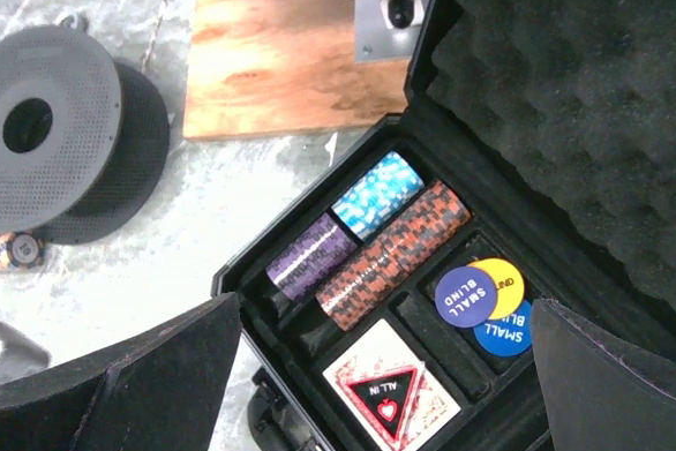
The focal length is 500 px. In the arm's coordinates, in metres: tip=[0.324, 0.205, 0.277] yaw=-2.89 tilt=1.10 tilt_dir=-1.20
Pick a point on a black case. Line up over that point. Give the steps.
Black case: pixel (492, 445)
Going straight down, the gripper lands at: (468, 336)
Error right in the picture ≈ 0.015 m
Error up in the picture ≈ -0.080 m
Picture right, in the arm's axes = (cos(yaw), sin(yaw)) = (cos(-2.89), sin(-2.89)) = (-0.969, -0.249)
Picture up, in the arm's axes = (-sin(yaw), cos(yaw)) = (0.249, -0.969)
Move = error right × picture right + error up × picture up = 0.015 × (-0.969, -0.249) + (-0.080) × (0.249, -0.969) = (-0.034, 0.074) m
New position = tip + move = (0.324, 0.205) + (-0.034, 0.074) = (0.290, 0.279) m
Length of the move = √((-0.034)² + 0.074²) = 0.081 m
Lined up before the move (within 0.02 m)? 0.081 ≥ 0.02, so no
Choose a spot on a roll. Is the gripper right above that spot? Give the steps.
Roll: pixel (390, 183)
Going straight down, the gripper lands at: (468, 336)
Error right in the picture ≈ -0.055 m
Error up in the picture ≈ 0.116 m
Picture right, in the arm's axes = (cos(yaw), sin(yaw)) = (cos(-2.89), sin(-2.89)) = (-0.969, -0.249)
Picture up, in the arm's axes = (-sin(yaw), cos(yaw)) = (0.249, -0.969)
Move = error right × picture right + error up × picture up = -0.055 × (-0.969, -0.249) + 0.116 × (0.249, -0.969) = (0.082, -0.099) m
New position = tip + move = (0.324, 0.205) + (0.082, -0.099) = (0.406, 0.106) m
Length of the move = √(0.082² + (-0.099)²) = 0.129 m
Lined up (within 0.02 m)? 0.129 ≥ 0.02, so no
